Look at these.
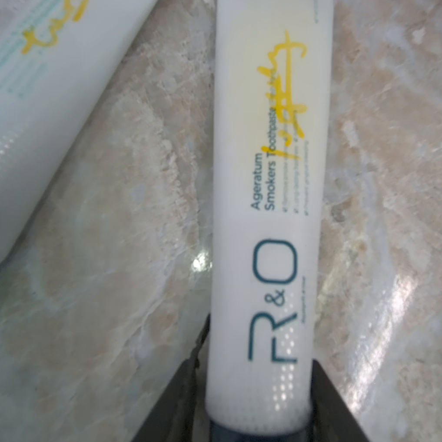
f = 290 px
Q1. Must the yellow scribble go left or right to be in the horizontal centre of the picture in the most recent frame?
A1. Right.

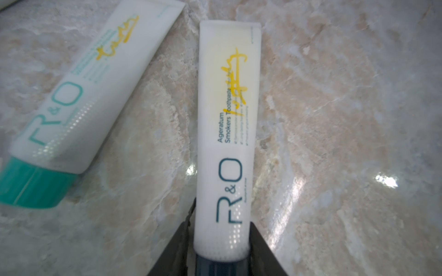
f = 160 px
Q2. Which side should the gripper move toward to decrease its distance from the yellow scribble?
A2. Left.

